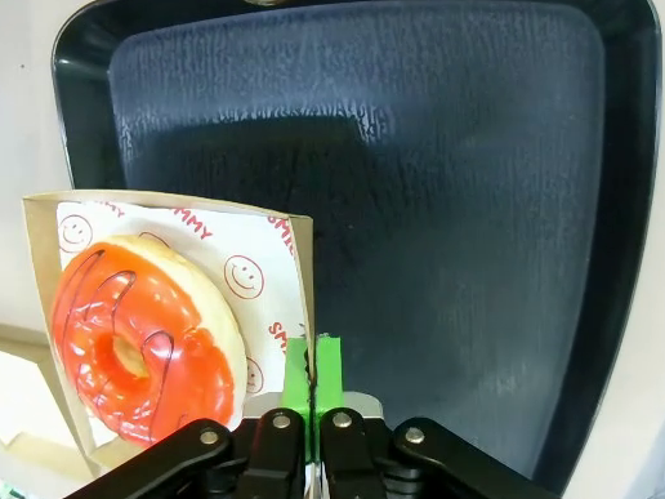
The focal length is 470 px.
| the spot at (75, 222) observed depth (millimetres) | 156 |
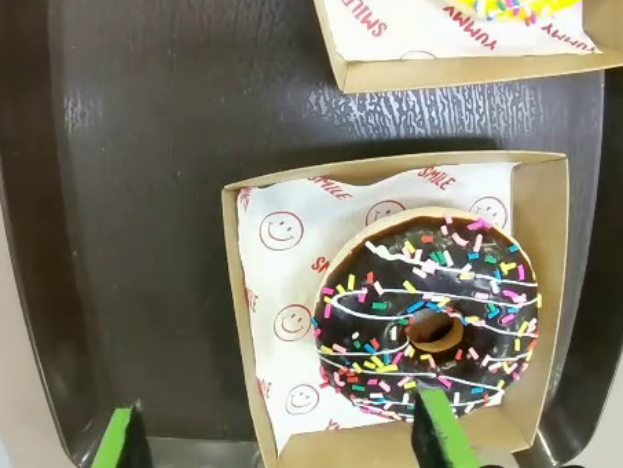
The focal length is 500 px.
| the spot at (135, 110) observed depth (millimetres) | 198 |
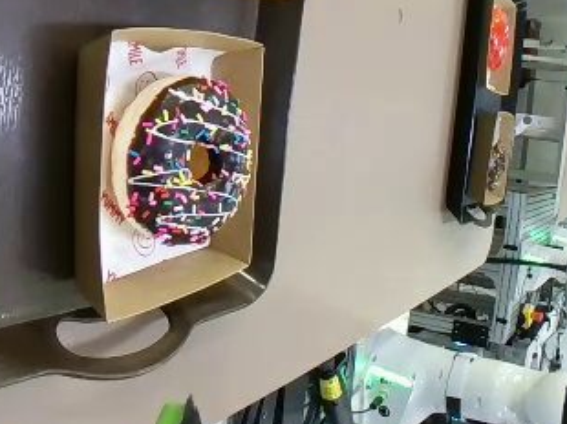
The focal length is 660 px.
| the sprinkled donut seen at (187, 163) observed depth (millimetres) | 355 |
